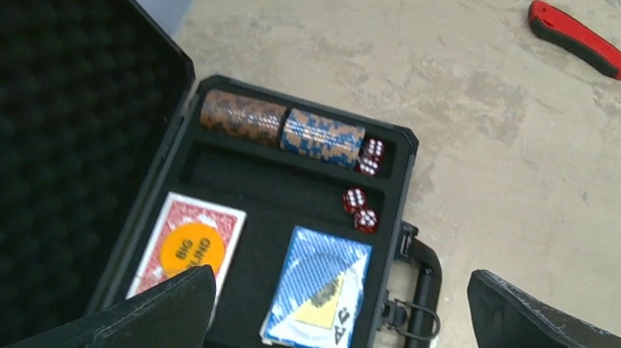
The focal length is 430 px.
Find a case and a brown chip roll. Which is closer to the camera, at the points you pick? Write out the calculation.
Case: at (74, 137), depth ≈ 30.8 cm
Brown chip roll: at (244, 118), depth ≈ 36.7 cm
Compare the depths: 30.8 < 36.7
Closer to the camera: case
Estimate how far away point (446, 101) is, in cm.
47.7
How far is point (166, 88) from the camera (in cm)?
37.5
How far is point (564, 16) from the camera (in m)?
0.512
